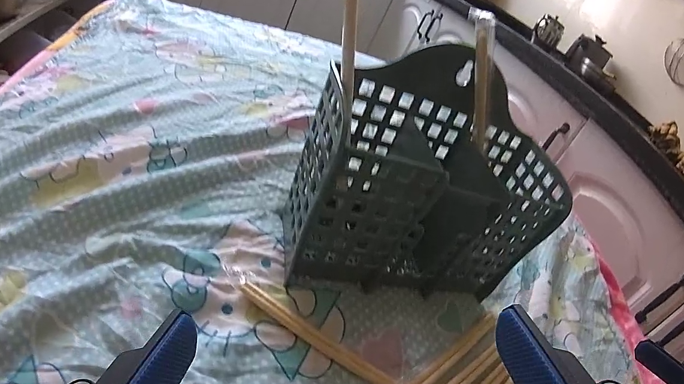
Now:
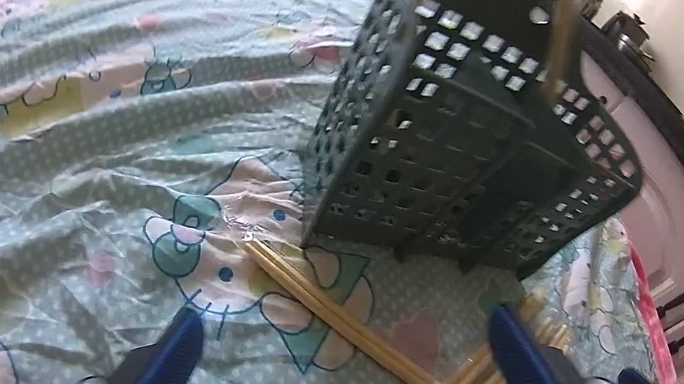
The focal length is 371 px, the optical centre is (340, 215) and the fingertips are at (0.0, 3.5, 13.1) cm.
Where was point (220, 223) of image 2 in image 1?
[220, 271]
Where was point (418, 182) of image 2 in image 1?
[369, 228]
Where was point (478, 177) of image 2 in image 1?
[414, 220]
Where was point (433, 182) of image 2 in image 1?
[380, 227]
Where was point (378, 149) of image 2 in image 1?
[334, 206]
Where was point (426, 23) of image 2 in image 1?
[366, 101]
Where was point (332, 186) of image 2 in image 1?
[302, 237]
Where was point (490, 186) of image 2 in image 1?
[428, 225]
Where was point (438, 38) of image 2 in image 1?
[379, 111]
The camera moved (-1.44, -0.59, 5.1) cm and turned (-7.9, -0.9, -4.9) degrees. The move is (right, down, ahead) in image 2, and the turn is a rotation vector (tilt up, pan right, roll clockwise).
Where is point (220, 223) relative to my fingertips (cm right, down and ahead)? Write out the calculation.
In image 1: (220, 271)
Lens distortion: too large to triangulate
Depth ~ 16.6 cm
Right of the camera ~ -5.6 cm
Down from the camera ~ 0.4 cm
From the fingertips = (right, down, depth) - fingertips = (-5.6, 0.4, 16.6) - (0.0, 3.5, 13.1) = (-5.6, -3.1, 3.5) cm
If I closed now, would that point be between the fingertips? no
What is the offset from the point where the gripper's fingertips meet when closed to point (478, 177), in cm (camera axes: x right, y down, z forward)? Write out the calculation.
In image 1: (414, 220)
Lens distortion: too large to triangulate
Depth ~ 15.5 cm
Right of the camera ~ 6.1 cm
Down from the camera ~ -1.7 cm
From the fingertips = (right, down, depth) - fingertips = (6.1, -1.7, 15.5) - (0.0, 3.5, 13.1) = (6.1, -5.2, 2.4) cm
If I closed now, would that point be between the fingertips? no
